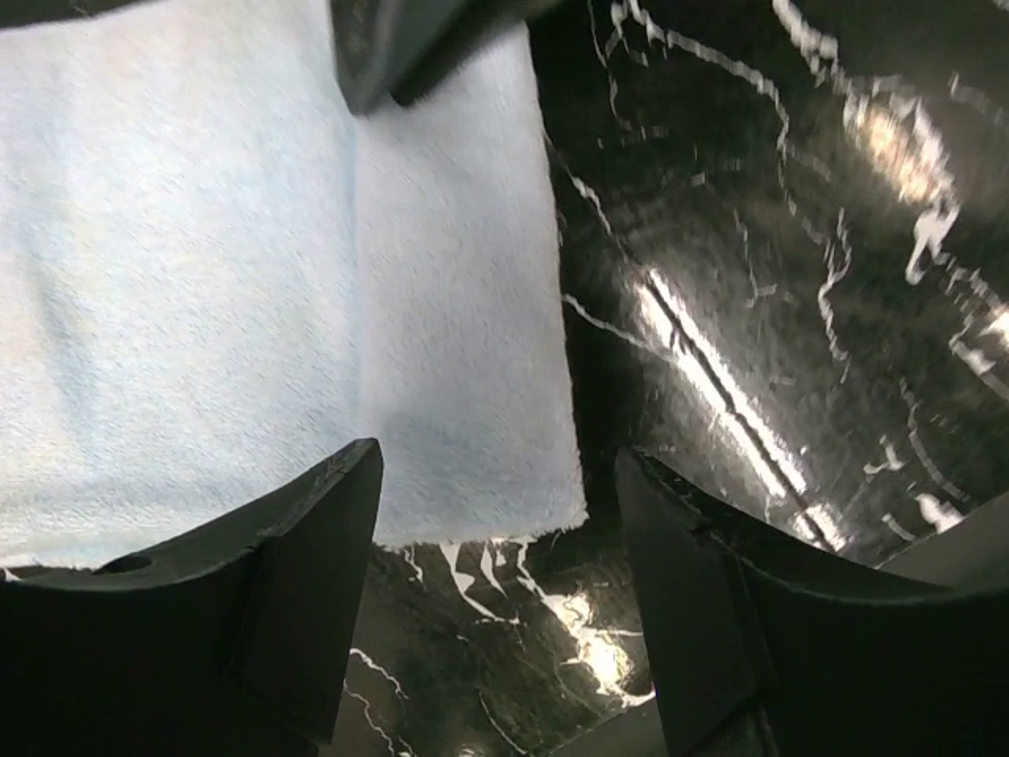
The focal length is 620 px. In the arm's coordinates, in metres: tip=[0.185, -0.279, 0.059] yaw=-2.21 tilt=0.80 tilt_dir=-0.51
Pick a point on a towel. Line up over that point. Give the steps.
Towel: pixel (254, 279)
Going straight down, the gripper lands at: (514, 443)
Offset right in the image ≈ -0.084 m
Offset up in the image ≈ 0.048 m
Image right, in the arm's axes = (cos(yaw), sin(yaw)) = (cos(-2.21), sin(-2.21)) = (-0.597, -0.803)
Image up, in the arm's axes = (-sin(yaw), cos(yaw)) = (0.803, -0.597)
Move = offset right × image right + offset up × image up = -0.084 × (-0.597, -0.803) + 0.048 × (0.803, -0.597) = (0.089, 0.039) m
New position = tip + move = (0.185, -0.279) + (0.089, 0.039) = (0.274, -0.240) m
Length of the move = √(0.089² + 0.039²) = 0.097 m
Lined up to begin with (within 0.02 m)? 0.097 ≥ 0.02, so no
